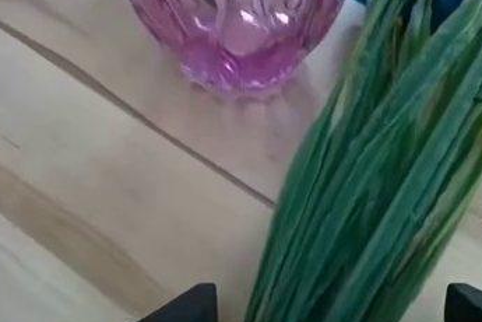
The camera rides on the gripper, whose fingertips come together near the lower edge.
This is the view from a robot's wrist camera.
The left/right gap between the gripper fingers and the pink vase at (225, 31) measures 2.8 centimetres to the left.
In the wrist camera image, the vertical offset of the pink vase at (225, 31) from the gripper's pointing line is 6.2 centimetres up.
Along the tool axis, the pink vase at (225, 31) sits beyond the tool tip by 2.3 centimetres.
